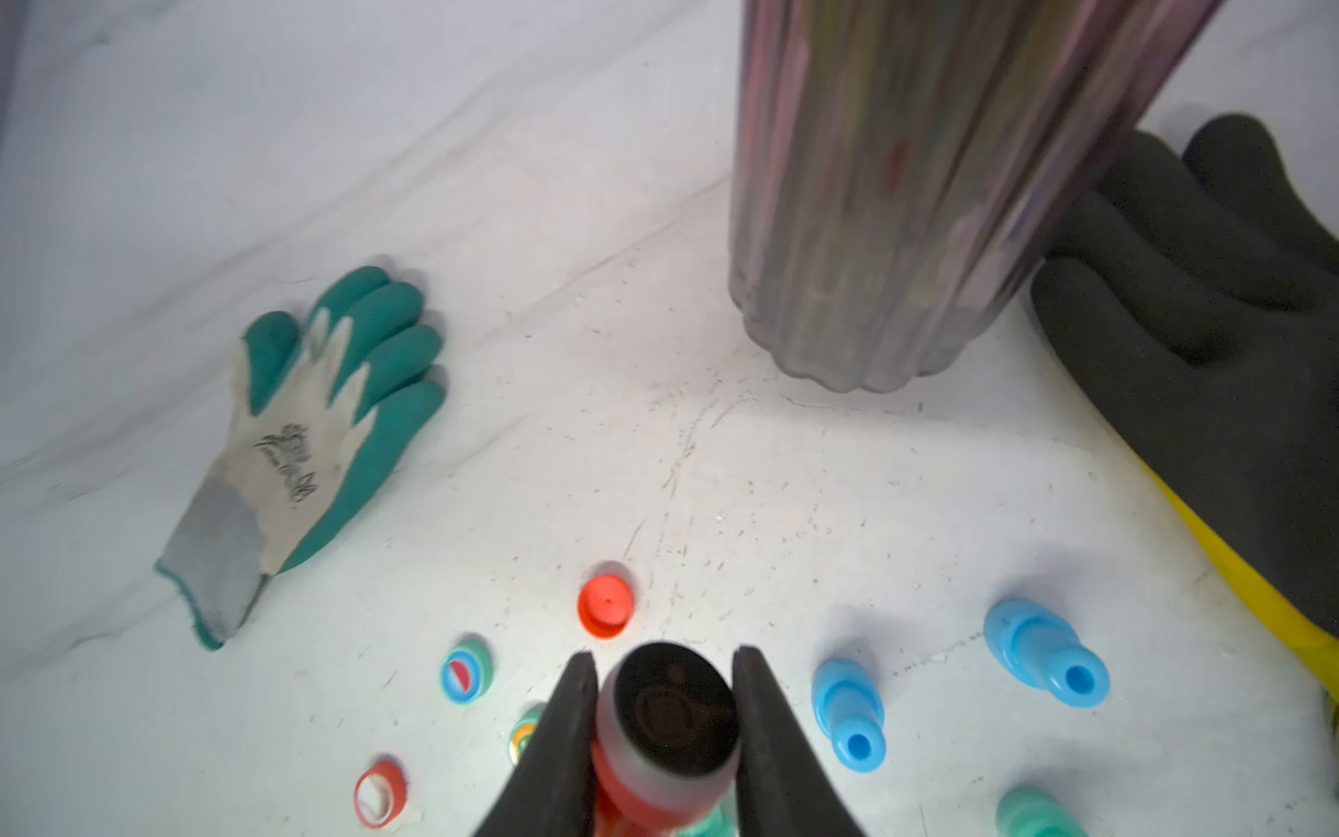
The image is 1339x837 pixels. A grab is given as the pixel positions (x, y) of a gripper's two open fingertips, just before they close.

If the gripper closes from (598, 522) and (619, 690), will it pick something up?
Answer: Yes

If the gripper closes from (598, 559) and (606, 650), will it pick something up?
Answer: Yes

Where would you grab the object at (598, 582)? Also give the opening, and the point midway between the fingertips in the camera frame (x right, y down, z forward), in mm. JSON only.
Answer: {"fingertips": [[581, 558], [638, 652]], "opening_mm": 48, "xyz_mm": [-25, 87, 224]}

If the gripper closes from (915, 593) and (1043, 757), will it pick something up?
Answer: No

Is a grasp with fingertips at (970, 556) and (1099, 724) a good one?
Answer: Yes

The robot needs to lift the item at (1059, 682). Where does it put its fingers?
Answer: [[988, 692], [1066, 584]]

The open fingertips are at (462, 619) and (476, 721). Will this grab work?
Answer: Yes

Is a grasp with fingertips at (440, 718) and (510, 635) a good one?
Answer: Yes

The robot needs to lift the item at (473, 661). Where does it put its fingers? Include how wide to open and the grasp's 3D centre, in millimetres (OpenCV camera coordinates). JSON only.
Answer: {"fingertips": [[451, 624], [490, 718]], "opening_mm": 47, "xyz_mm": [-98, 125, 239]}

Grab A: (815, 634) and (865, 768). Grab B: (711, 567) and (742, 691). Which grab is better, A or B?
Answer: A

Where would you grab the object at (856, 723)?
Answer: [[801, 656], [896, 758]]

